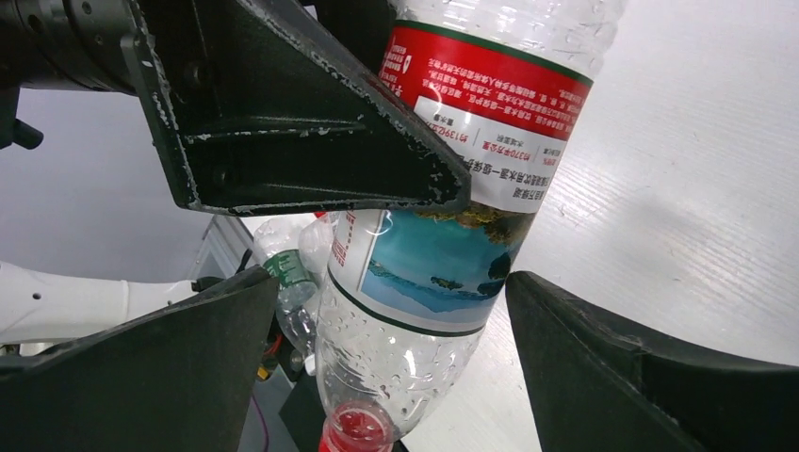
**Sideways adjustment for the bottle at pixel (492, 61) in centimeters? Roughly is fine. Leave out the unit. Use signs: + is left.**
-3

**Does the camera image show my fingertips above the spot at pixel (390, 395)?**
yes

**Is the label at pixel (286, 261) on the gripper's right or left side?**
left

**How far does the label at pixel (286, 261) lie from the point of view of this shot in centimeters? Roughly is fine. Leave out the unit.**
55

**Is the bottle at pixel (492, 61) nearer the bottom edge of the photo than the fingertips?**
no

